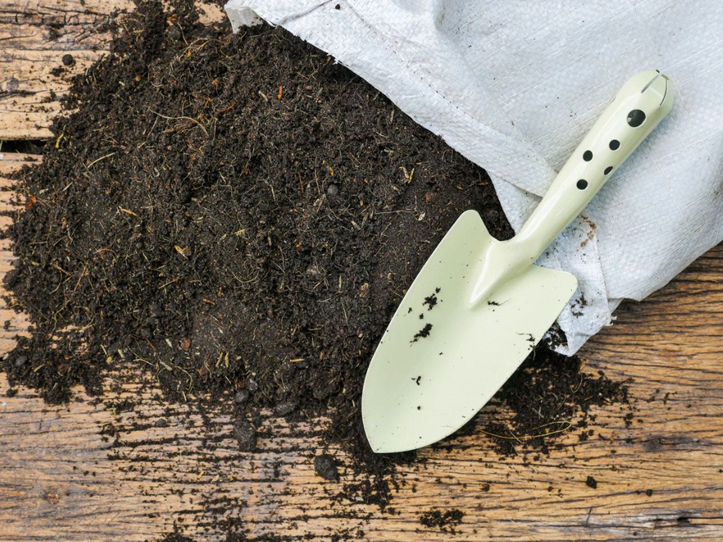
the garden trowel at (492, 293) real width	7.6 cm
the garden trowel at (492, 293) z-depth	42.9 cm
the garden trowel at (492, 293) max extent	26.5 cm
